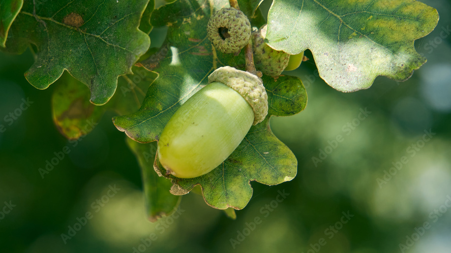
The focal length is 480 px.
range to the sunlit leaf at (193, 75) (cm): 11.8
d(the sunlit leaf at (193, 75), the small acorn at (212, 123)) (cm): 2.3
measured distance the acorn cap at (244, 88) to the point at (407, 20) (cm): 4.1
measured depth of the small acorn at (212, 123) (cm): 9.8
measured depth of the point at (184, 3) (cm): 12.4
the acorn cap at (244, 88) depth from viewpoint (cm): 10.6
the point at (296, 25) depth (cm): 11.4
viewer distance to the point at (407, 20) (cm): 11.1
